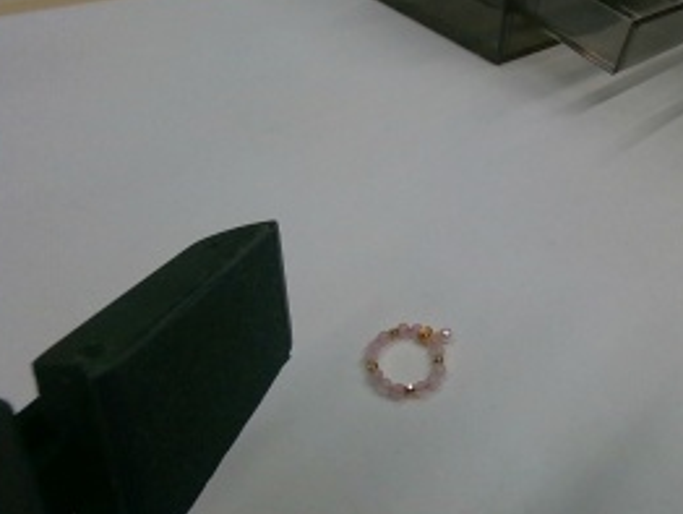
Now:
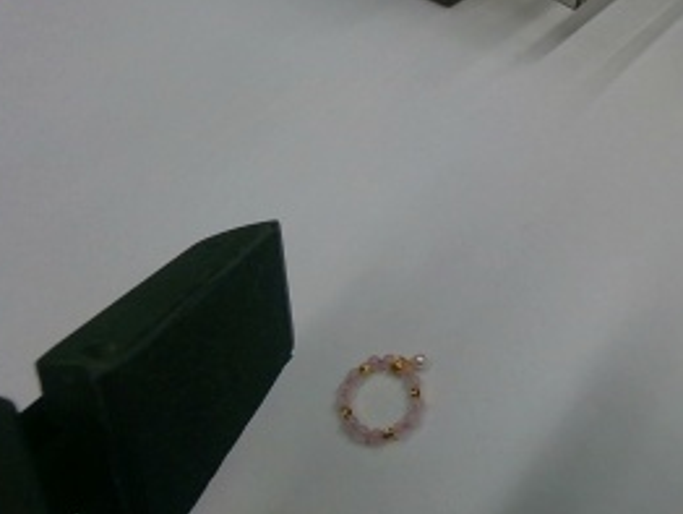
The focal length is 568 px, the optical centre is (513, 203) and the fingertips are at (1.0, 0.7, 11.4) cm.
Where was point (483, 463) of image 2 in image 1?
[498, 429]
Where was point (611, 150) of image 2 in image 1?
[636, 192]
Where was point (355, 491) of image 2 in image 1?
[374, 437]
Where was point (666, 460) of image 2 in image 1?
[670, 451]
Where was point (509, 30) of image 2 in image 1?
[551, 89]
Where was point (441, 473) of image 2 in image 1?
[457, 432]
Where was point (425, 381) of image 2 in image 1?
[448, 352]
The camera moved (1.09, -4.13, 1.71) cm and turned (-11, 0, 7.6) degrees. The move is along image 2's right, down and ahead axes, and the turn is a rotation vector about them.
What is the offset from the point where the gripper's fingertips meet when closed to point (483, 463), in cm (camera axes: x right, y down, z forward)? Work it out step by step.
In image 1: (498, 429)
Lens distortion: small
Without the rotation = (498, 429) rotated by (11, 0, -7.6) degrees = (520, 311)
Parallax in y = 311 - 463 = -152 px
Pixels from centre = 311 - 203 = 108 px
Depth = (focal length · move down - pixels from centre · move ahead) / parallax = (568 · (-4.13) - 108 · 1.71) / (-152) = (-2345.84 - 184.68) / (-152) = -2530.52 / (-152) = 16.6 cm
Right of the camera = (x - centre x) · depth / focal length = (483 - 513) · 16.6 / 568 = -0.9 cm
Down from the camera = (y - centre y) · depth / focal length = (463 - 203) · 16.6 / 568 = 7.6 cm
From the fingertips = (right, down, depth) - fingertips = (-0.9, 7.6, 16.6) - (1.0, 0.7, 11.4) = (-1.9, 6.9, 5.2) cm
Between the fingers? no
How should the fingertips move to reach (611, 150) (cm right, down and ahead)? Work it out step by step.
In image 1: (636, 192)
Lens distortion: small
Without the rotation = (636, 192) rotated by (11, 0, -7.6) degrees = (629, 65)
Parallax in y = 65 - 150 = -85 px
Pixels from centre = 65 - 203 = -138 px
Depth = (focal length · move down - pixels from centre · move ahead) / parallax = (568 · (-4.13) - (-138) · 1.71) / (-85) = (-2345.84 - (-235.98)) / (-85) = -2109.86 / (-85) = 24.8 cm
Right of the camera = (x - centre x) · depth / focal length = (611 - 513) · 24.8 / 568 = 4.3 cm
Down from the camera = (y - centre y) · depth / focal length = (150 - 203) · 24.8 / 568 = -2.3 cm
From the fingertips = (right, down, depth) - fingertips = (4.3, -2.3, 24.8) - (1.0, 0.7, 11.4) = (3.3, -3.0, 13.4) cm
Between the fingers? no
